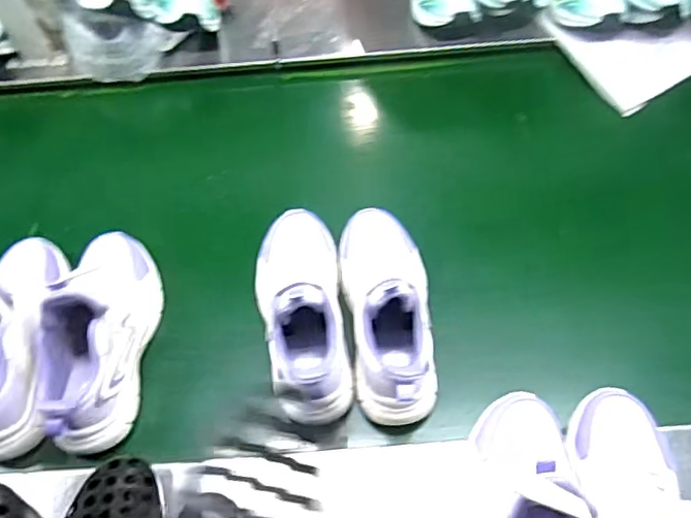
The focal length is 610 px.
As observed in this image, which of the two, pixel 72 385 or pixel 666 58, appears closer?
pixel 72 385

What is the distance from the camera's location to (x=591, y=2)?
0.832 metres

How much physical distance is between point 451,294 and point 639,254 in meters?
0.252

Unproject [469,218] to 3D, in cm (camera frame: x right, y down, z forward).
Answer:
(17.4, -5.7, 85.6)

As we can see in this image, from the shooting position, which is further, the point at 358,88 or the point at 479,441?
the point at 358,88

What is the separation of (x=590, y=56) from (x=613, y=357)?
0.419 metres

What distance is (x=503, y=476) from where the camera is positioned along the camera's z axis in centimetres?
55.7

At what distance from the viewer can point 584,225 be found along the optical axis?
81.3 cm

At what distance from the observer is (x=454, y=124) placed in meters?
0.896

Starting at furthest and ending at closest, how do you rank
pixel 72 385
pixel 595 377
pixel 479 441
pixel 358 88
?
pixel 358 88
pixel 595 377
pixel 72 385
pixel 479 441

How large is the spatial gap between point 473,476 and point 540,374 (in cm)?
29.1

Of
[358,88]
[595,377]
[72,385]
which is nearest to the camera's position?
[72,385]

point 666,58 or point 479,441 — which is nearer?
point 479,441

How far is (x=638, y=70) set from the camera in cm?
84.4

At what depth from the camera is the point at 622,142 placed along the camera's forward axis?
822mm

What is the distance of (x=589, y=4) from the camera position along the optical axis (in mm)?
833

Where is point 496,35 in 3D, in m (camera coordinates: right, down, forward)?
(0.225, -0.333, 0.907)

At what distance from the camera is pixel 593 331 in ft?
2.643

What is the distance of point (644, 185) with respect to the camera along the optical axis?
0.809 meters

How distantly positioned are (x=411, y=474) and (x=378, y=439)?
0.096 metres

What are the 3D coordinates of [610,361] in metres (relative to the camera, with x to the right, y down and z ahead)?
(0.346, 0.134, 0.793)

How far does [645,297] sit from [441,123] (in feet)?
1.217

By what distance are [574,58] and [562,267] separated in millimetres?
304
